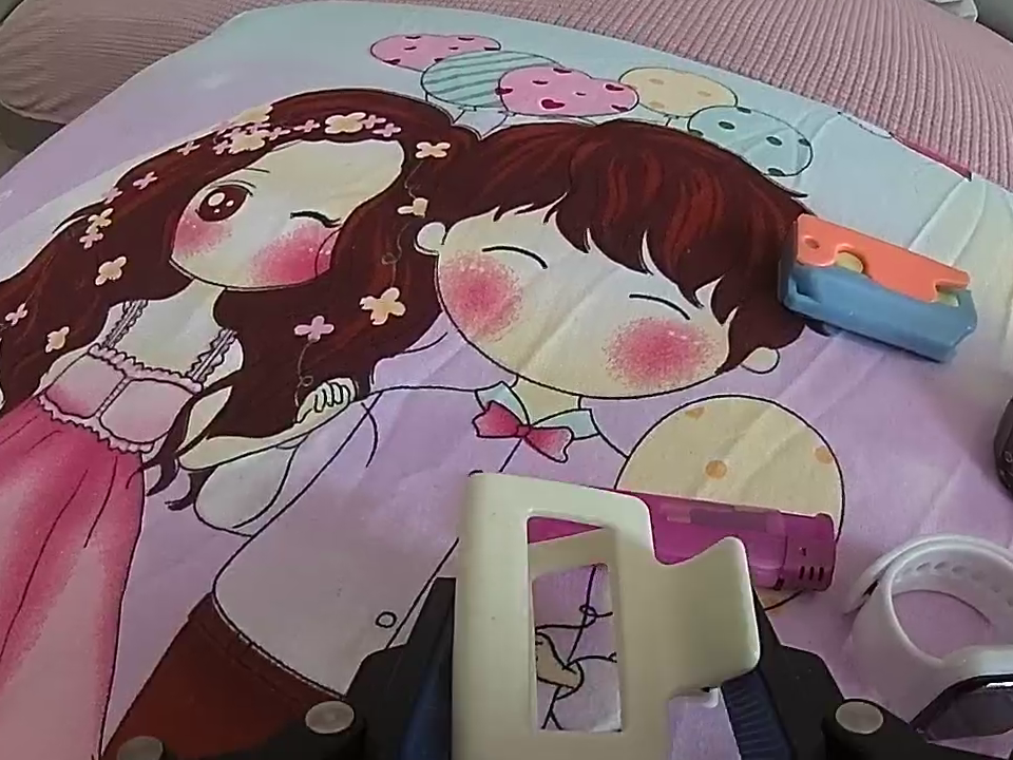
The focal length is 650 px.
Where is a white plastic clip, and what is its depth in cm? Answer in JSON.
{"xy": [685, 621], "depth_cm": 10.1}
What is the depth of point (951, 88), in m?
0.367
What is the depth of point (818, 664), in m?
0.090
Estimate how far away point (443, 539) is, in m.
0.147
